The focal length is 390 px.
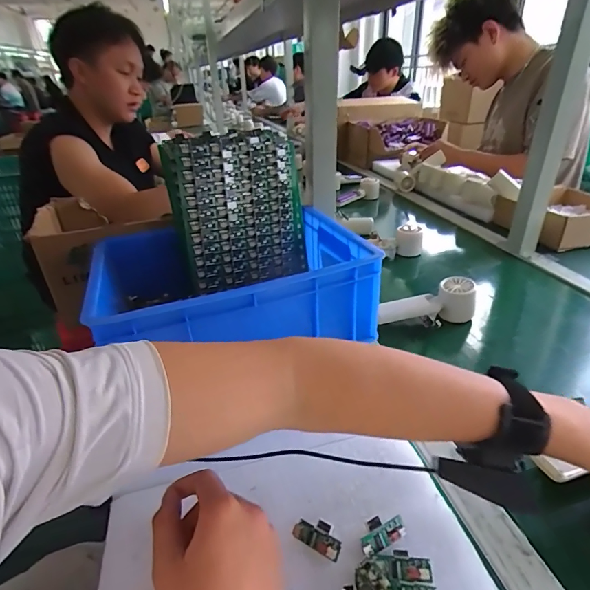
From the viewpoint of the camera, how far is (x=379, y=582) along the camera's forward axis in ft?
0.87

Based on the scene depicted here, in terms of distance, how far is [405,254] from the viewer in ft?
2.81

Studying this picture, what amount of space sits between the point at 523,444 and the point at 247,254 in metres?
0.41

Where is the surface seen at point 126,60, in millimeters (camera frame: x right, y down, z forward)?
(-466, -648, 1073)

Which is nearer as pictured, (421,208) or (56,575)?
(56,575)

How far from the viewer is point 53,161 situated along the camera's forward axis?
965mm

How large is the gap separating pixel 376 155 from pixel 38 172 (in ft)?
4.06

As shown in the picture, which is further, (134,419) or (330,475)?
(330,475)

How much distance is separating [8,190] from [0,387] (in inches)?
73.73

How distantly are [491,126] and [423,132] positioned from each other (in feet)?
1.44

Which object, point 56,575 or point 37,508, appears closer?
point 37,508

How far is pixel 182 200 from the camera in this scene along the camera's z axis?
0.52m

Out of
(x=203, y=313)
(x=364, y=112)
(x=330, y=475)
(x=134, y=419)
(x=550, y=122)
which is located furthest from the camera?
(x=364, y=112)

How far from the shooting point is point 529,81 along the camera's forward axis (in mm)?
1164

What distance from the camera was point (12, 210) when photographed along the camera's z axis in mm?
1667

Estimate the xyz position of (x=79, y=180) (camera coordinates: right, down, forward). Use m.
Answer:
(-0.547, -0.290, 0.987)

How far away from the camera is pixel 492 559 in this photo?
31.9cm

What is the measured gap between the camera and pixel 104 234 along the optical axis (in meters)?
0.58

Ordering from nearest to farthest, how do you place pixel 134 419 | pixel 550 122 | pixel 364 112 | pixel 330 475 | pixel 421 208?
1. pixel 134 419
2. pixel 330 475
3. pixel 550 122
4. pixel 421 208
5. pixel 364 112

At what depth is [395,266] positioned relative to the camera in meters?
0.88

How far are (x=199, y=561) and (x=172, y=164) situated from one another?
1.462ft

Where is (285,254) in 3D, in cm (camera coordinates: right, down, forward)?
(-1.4, -6.2, 59.2)

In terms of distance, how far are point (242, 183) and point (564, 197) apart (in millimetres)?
914
